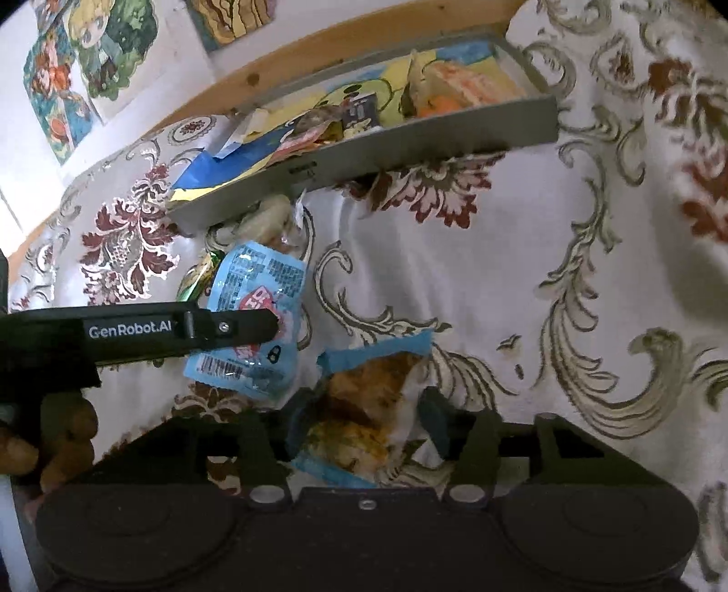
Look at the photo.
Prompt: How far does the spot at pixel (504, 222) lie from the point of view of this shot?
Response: 7.1 inches

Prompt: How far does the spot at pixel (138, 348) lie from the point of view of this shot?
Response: 3.9 inches

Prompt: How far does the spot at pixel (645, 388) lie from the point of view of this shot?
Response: 3.9 inches

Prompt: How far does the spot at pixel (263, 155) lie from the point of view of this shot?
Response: 13.5 inches

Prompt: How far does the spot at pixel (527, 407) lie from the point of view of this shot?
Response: 5.2 inches

